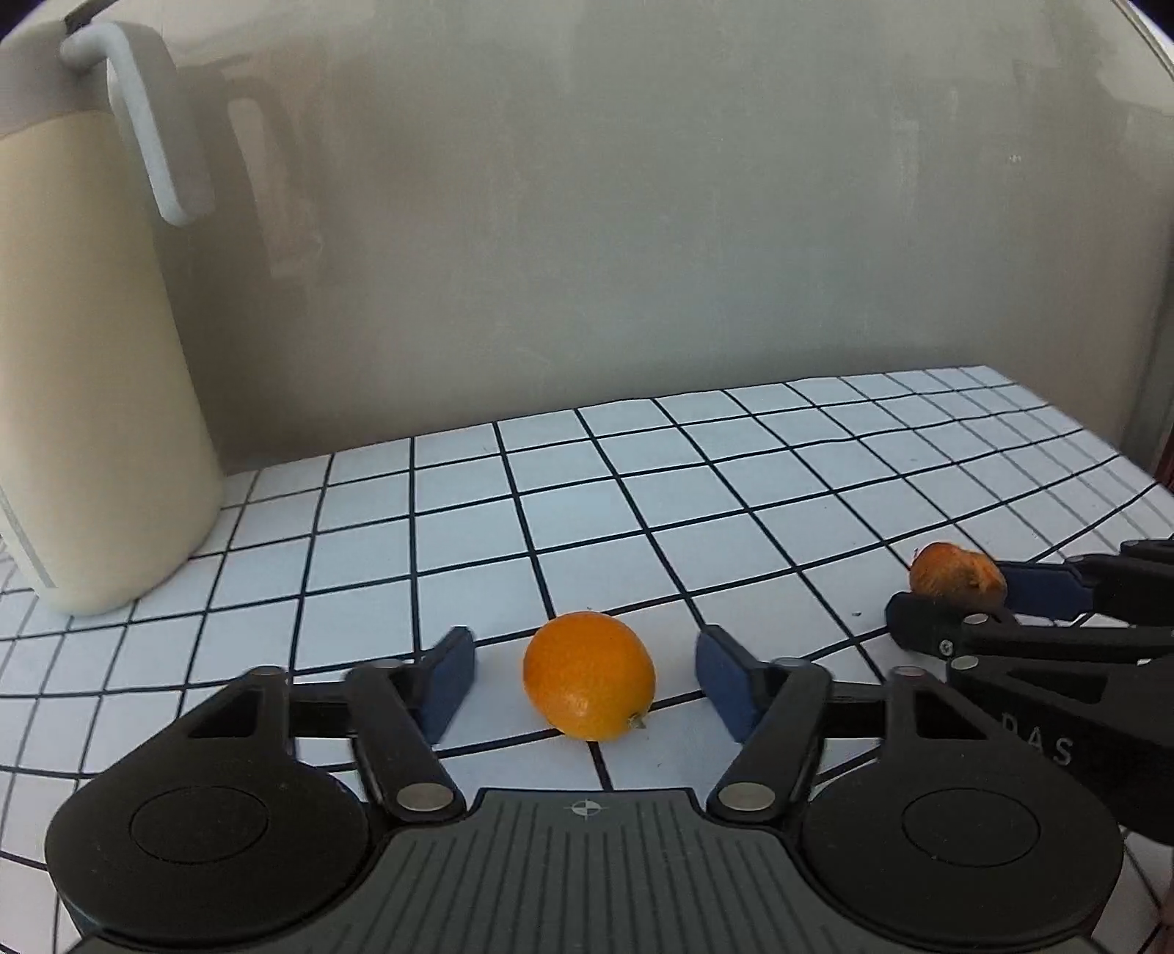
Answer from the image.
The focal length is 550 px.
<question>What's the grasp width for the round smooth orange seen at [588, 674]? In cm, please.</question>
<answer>3.5 cm.</answer>
